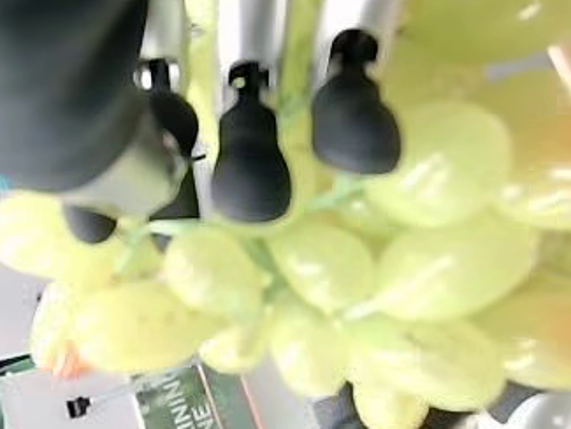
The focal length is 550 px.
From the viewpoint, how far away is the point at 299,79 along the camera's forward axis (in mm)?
133

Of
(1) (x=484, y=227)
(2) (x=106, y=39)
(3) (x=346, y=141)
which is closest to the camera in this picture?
(2) (x=106, y=39)

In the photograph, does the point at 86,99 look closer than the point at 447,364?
Yes

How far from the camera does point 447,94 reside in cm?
14.3

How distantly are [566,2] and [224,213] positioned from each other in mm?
89

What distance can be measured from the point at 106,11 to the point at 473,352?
4.50 inches

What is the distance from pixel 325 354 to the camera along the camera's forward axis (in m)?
0.14

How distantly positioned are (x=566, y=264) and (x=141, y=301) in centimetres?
10.2

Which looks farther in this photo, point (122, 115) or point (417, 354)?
point (417, 354)

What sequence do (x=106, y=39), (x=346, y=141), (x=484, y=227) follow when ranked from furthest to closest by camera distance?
(x=484, y=227)
(x=346, y=141)
(x=106, y=39)

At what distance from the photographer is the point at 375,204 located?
0.13 meters

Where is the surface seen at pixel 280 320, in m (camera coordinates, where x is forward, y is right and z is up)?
(0.145, -0.002, -0.027)

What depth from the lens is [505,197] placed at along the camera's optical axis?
0.12m

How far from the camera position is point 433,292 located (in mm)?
134

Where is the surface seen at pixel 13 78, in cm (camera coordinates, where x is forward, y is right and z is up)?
(5.6, -2.9, 1.5)

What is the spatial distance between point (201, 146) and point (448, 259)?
0.202ft

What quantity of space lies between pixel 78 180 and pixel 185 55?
0.174 feet

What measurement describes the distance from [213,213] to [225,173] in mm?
36

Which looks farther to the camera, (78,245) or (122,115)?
(78,245)

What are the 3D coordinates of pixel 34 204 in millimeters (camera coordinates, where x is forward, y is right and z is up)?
(132, -64, 3)

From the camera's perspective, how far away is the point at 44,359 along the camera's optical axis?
13.8 cm

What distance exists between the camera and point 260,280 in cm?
13.9

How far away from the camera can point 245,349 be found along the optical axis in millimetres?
146
